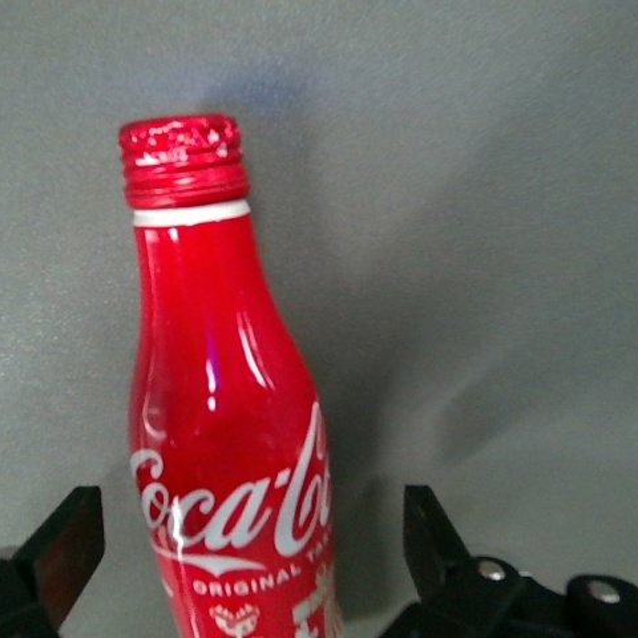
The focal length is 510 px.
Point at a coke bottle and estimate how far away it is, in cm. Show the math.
Location: (227, 439)
Edge pixels: (132, 385), (307, 373)
Size in pixels = √((307 - 132)² + (385 - 373)²) = 175 px
Actual size ≈ 4.1 cm
Distance = focal length × actual size / size in pixels = 510 × 4.1 / 175 = 11.9 cm
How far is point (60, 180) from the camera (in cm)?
14.2
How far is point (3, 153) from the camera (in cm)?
14.0
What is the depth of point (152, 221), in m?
0.108
